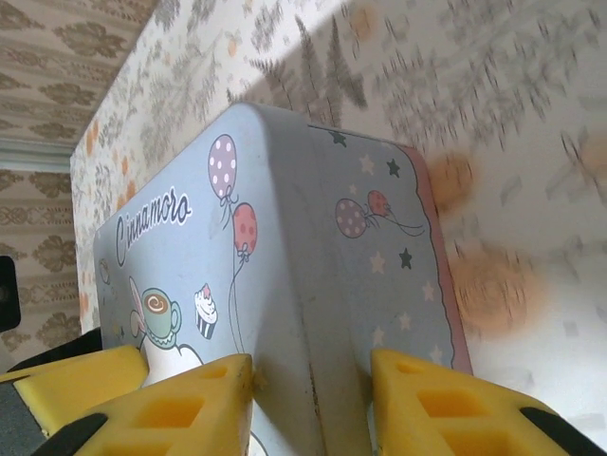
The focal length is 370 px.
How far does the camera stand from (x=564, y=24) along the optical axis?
0.105m

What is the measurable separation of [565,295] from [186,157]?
0.120 meters

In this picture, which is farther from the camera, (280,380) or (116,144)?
(116,144)

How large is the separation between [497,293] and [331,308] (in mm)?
67

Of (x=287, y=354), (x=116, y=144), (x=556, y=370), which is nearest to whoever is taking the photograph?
(x=287, y=354)

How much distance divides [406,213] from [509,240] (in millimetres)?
33

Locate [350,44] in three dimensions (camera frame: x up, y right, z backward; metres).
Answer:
(0.081, 0.020, -0.164)

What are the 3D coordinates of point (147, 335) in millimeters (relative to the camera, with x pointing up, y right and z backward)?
(-43, -63, -146)

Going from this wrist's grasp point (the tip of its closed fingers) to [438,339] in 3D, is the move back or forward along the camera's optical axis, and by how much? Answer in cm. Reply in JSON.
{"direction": "forward", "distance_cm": 2.4}

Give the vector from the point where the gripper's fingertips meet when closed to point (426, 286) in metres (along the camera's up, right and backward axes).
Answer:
(0.017, 0.038, -0.026)

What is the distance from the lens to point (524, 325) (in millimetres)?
115

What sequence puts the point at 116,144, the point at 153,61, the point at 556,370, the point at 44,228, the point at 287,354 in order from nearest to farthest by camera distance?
1. the point at 287,354
2. the point at 556,370
3. the point at 153,61
4. the point at 116,144
5. the point at 44,228

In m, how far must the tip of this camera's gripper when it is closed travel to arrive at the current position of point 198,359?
0.041

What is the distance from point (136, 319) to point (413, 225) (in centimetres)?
11.9

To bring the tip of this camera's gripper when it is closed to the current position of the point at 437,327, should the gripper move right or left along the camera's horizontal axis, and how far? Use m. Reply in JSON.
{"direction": "right", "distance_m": 0.041}

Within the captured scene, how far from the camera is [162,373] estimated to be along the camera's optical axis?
13.7 centimetres

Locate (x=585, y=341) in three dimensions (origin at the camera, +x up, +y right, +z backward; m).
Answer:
(-0.032, 0.079, -0.103)

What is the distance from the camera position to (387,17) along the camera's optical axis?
5.87 inches

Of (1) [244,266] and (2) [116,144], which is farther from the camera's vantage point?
(2) [116,144]

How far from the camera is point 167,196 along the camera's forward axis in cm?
12.6

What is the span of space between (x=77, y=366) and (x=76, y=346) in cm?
11.7

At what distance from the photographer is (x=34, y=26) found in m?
0.388

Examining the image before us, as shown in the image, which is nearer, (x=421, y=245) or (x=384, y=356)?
(x=384, y=356)

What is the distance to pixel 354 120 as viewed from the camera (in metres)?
0.163

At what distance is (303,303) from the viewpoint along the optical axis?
81 mm

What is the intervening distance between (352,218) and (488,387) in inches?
2.07

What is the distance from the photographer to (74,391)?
132mm
